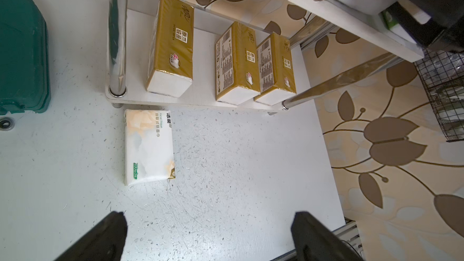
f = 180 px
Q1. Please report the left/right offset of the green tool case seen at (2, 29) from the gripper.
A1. 32.8 cm to the left

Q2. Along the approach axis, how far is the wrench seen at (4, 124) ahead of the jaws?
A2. Roughly 19.8 cm

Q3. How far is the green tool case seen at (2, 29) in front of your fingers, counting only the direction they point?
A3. Roughly 24.8 cm

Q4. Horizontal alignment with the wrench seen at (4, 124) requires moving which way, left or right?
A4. Left

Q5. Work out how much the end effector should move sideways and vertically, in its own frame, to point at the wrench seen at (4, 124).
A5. 34.3 cm to the left, 5.1 cm down

